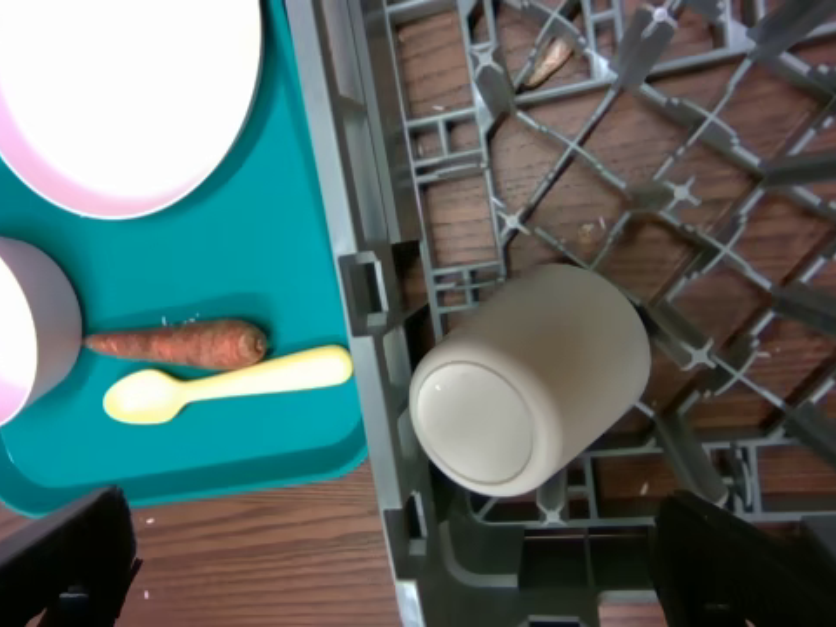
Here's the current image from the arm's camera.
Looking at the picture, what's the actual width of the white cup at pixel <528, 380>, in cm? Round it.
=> roughly 6 cm
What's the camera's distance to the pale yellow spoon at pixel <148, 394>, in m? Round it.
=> roughly 0.33 m
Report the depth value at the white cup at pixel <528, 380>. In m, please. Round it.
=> roughly 0.17 m
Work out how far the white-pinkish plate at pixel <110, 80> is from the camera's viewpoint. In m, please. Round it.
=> roughly 0.31 m
